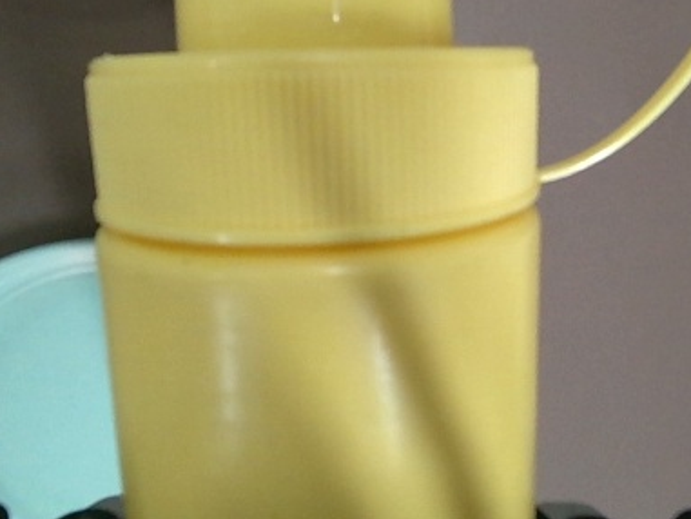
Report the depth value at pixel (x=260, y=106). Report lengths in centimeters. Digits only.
7
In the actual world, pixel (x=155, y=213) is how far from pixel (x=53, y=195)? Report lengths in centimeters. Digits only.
29
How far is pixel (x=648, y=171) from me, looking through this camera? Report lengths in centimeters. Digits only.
38
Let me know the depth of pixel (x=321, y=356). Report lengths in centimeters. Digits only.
7
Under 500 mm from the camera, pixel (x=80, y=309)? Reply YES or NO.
YES.
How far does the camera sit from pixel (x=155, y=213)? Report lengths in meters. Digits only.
0.07
